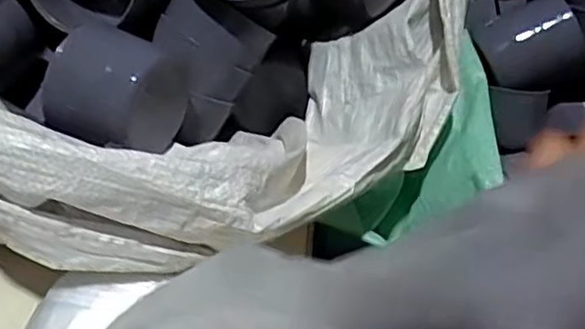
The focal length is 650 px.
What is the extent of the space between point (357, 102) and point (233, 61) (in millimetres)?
129

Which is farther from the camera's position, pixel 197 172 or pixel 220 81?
pixel 220 81

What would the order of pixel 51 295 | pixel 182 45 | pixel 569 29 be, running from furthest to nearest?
1. pixel 569 29
2. pixel 182 45
3. pixel 51 295

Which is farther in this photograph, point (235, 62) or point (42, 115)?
point (235, 62)

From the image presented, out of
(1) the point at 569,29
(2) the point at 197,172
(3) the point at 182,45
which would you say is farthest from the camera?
(1) the point at 569,29

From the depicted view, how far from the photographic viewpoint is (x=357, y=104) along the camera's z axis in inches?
25.40

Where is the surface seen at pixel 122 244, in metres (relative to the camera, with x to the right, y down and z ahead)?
(-0.113, 0.053, 0.441)

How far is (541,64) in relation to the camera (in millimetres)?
748

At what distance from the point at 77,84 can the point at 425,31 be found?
1.083 feet

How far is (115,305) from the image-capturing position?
1.490 ft

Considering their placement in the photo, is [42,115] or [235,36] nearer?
[42,115]

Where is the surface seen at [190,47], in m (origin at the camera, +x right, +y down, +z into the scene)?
(-0.095, -0.110, 0.610)

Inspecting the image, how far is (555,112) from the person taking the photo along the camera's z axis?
79.8 centimetres

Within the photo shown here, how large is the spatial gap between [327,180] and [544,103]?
0.408m

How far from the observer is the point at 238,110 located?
0.717 m

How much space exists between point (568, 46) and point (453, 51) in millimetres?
236

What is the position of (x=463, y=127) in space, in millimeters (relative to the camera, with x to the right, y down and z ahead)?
(167, -36, 621)

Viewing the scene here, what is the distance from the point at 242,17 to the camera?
600 millimetres

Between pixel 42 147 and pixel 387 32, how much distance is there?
349 millimetres

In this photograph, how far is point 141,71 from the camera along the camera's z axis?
543 mm

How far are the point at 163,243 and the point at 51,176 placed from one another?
88 mm

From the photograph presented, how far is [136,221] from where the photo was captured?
0.427 metres

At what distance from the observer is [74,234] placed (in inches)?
16.92
